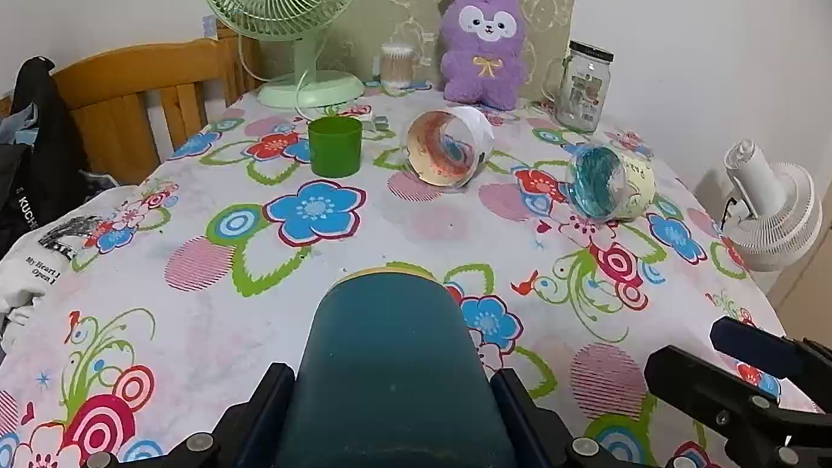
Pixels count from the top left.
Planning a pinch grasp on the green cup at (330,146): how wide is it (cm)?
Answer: 4.7 centimetres
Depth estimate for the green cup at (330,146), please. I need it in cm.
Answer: 31.6 centimetres
